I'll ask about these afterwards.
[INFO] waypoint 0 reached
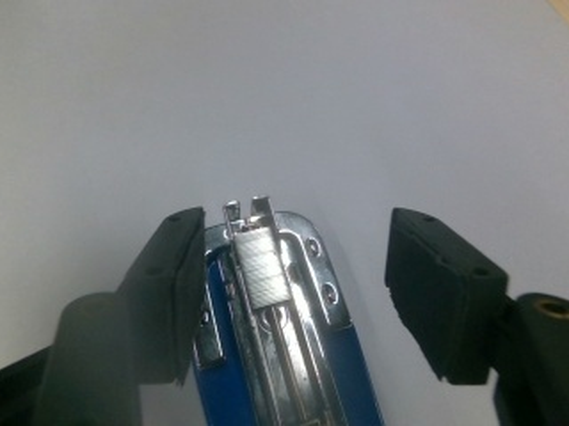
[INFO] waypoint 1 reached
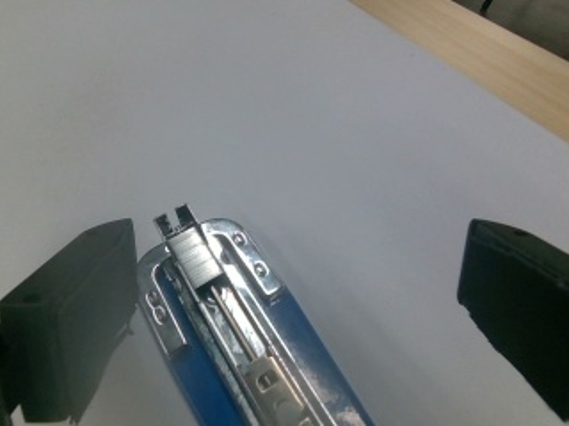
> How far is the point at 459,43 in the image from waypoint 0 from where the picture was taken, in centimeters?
21.2
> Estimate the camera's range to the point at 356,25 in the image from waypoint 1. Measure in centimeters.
28.8
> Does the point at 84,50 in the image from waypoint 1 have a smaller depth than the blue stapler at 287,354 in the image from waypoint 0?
no
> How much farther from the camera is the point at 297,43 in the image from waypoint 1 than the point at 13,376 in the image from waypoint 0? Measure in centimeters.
22.0
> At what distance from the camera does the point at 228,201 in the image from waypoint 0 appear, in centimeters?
16.2
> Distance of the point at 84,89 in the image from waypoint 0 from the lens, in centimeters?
18.1
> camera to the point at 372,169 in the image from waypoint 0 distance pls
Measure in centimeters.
17.4
